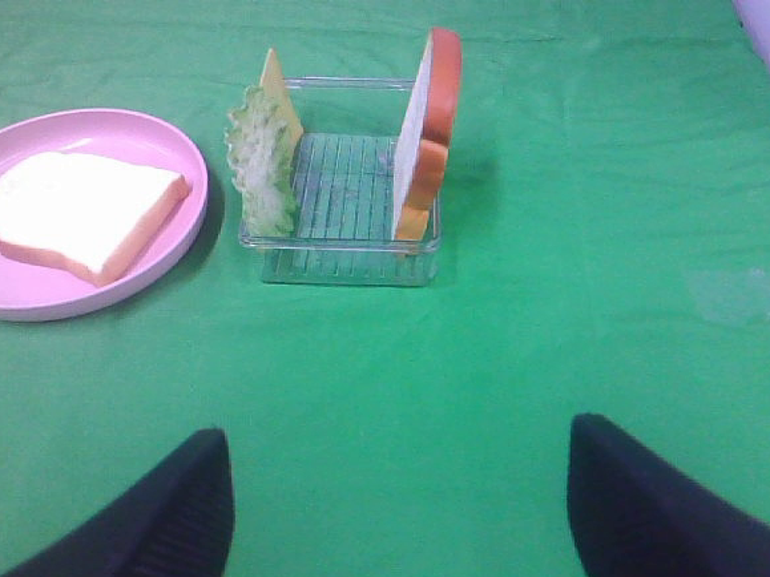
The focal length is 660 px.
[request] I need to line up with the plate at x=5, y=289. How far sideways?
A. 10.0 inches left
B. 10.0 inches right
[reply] A.
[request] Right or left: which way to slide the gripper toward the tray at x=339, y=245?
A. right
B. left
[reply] B.
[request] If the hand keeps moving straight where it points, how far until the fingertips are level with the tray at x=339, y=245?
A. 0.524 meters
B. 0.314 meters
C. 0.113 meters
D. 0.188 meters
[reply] B.
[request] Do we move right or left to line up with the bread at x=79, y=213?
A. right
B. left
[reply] B.
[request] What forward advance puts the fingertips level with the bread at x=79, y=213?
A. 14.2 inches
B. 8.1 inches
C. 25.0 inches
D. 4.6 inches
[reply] A.
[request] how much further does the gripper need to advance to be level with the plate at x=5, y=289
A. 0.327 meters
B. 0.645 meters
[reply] A.
